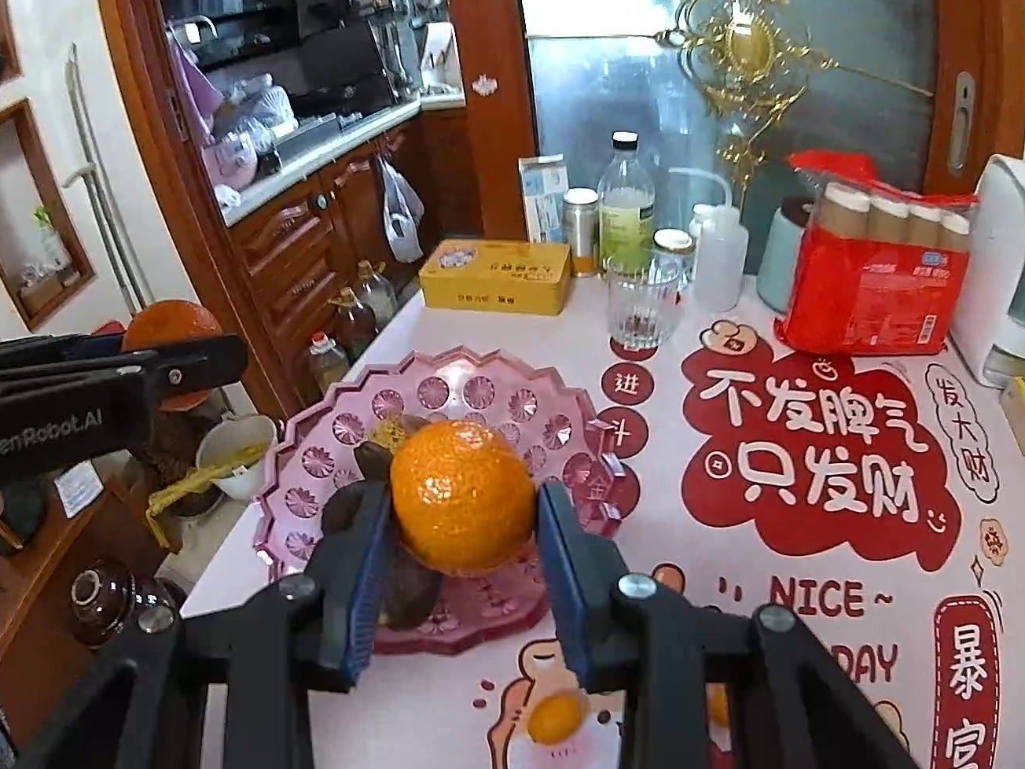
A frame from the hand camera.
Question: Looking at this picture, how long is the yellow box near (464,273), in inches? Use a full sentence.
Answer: The estimated length of the yellow box near (464,273) is 7.5 in.

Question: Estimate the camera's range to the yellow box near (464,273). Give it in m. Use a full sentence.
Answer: The camera is separated from the yellow box near (464,273) by 0.596 m.

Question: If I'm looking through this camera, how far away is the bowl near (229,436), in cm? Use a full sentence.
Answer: The z-distance from the camera to the bowl near (229,436) is 135.3 cm.

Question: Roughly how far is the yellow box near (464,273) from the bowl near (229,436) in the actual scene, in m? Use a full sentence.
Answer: Taking depth into account, the yellow box near (464,273) and the bowl near (229,436) are 1.100 m apart.

